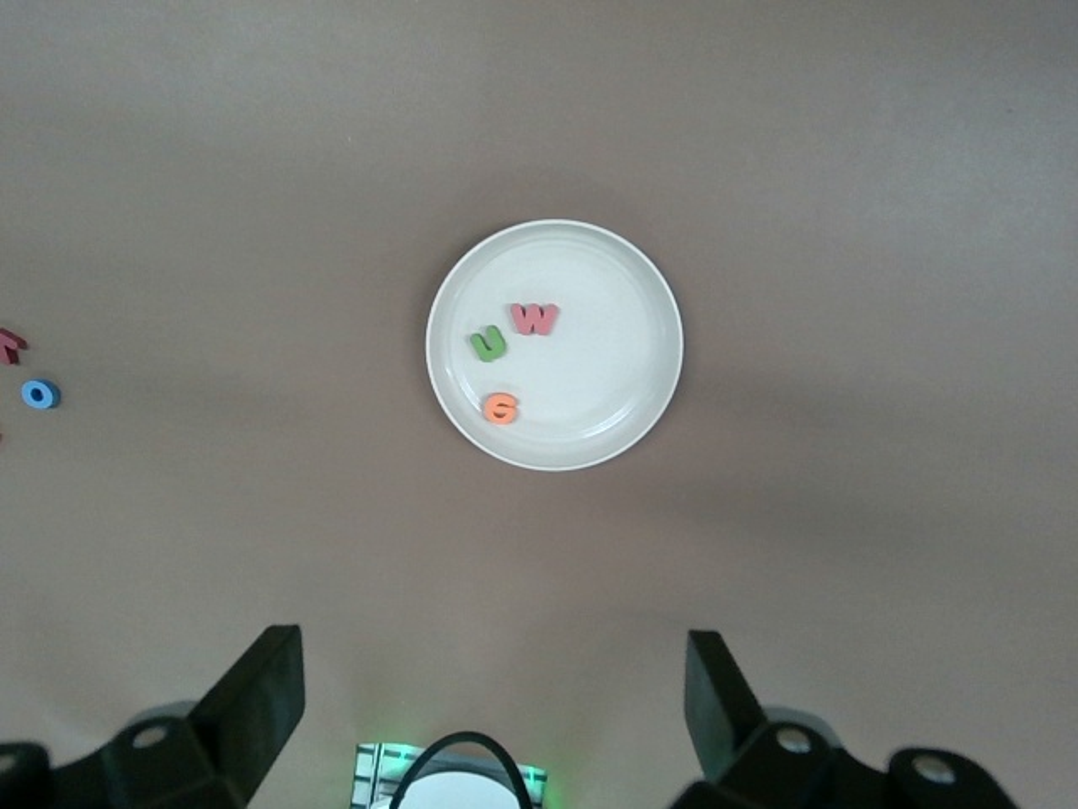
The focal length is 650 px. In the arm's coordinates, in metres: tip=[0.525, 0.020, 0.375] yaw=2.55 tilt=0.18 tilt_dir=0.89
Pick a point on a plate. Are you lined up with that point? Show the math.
Plate: at (556, 341)
Spot straight below the gripper: (531, 344)
Error right in the image ~ 0.021 m
Error up in the image ~ 0.003 m
Image right, in the arm's axes = (cos(yaw), sin(yaw)) = (cos(2.55), sin(2.55)) = (-0.830, 0.558)
Image up, in the arm's axes = (-sin(yaw), cos(yaw)) = (-0.558, -0.830)
Move = error right * image right + error up * image up = 0.021 * (-0.830, 0.558) + 0.003 * (-0.558, -0.830) = (-0.019, 0.009) m
Target = tip + move = (0.525, 0.020) + (-0.019, 0.009) = (0.506, 0.029) m
Length of the move = sqrt((-0.019)**2 + 0.009**2) = 0.021 m
Lined up (within 0.02 m)? 0.021 >= 0.02, so no
